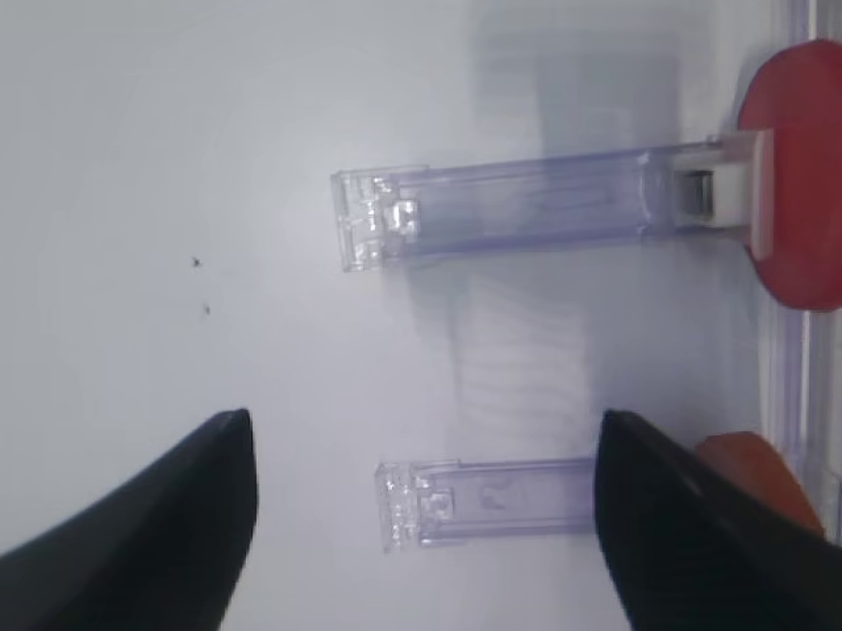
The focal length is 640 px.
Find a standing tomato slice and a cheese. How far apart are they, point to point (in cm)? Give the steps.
Standing tomato slice: at (796, 184), depth ≈ 18.5 cm
Cheese: at (750, 473), depth ≈ 20.3 cm
Gap in the image plane ≈ 8.8 cm
Depth gap = 20.3 - 18.5 = 1.8 cm
Straight-line distance = √(gap in the image plane² + depth gap²) = √(8.8² + 1.8²) = 9.0 cm
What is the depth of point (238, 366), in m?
0.27
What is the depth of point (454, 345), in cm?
26.5
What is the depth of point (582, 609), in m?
0.29
